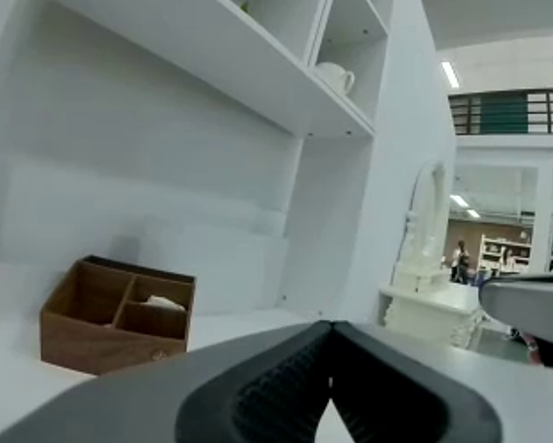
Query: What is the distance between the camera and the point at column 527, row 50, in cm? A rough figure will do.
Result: 280 cm from the camera.
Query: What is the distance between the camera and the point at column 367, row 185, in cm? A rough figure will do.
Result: 63 cm from the camera.
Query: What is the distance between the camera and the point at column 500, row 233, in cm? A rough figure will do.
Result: 449 cm from the camera.
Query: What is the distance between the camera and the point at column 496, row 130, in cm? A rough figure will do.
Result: 317 cm from the camera.
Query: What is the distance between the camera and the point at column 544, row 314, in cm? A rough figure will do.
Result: 10 cm from the camera.
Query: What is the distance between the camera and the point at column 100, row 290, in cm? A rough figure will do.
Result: 40 cm from the camera.
